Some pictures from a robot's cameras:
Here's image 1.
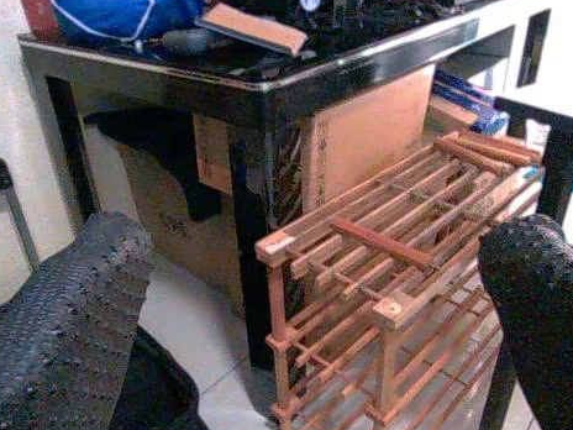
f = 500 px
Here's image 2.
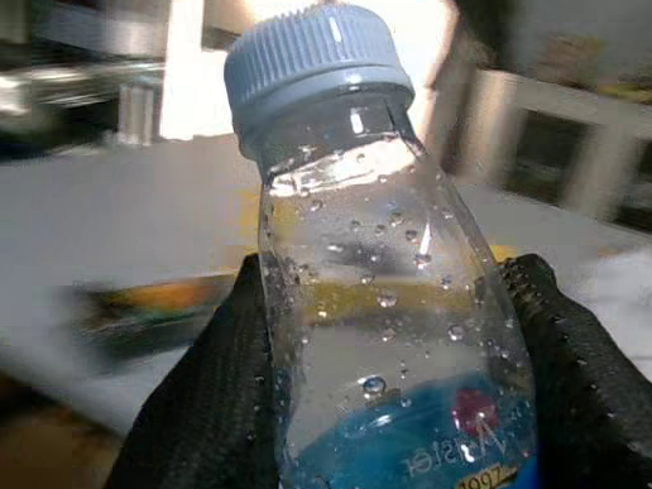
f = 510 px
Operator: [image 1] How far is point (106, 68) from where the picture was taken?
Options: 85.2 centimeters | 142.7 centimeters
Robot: 85.2 centimeters
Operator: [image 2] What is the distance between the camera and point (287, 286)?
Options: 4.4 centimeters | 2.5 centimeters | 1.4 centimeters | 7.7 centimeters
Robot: 7.7 centimeters
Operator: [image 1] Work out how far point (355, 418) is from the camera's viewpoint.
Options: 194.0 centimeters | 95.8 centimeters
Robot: 95.8 centimeters
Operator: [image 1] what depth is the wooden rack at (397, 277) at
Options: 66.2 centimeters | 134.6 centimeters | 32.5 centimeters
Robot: 66.2 centimeters
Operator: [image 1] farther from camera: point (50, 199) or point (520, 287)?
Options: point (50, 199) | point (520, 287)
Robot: point (50, 199)
